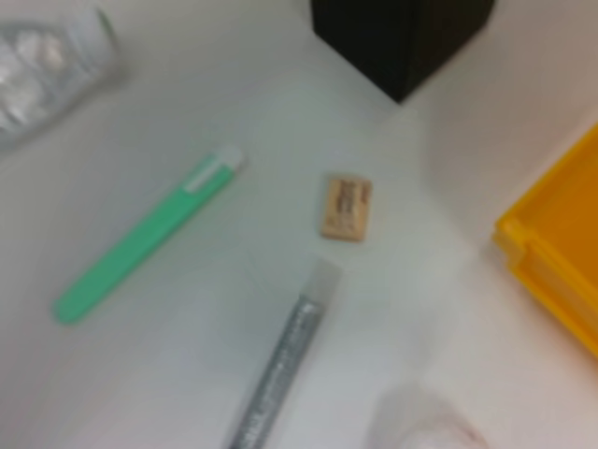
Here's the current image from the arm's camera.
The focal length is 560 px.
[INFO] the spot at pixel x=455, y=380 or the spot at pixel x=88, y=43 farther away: The spot at pixel x=88, y=43.
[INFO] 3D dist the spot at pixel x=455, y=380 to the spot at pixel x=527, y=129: 138 mm.
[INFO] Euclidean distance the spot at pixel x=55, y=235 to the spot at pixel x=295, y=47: 171 mm.
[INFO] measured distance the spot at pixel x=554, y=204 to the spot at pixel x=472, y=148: 50 mm.
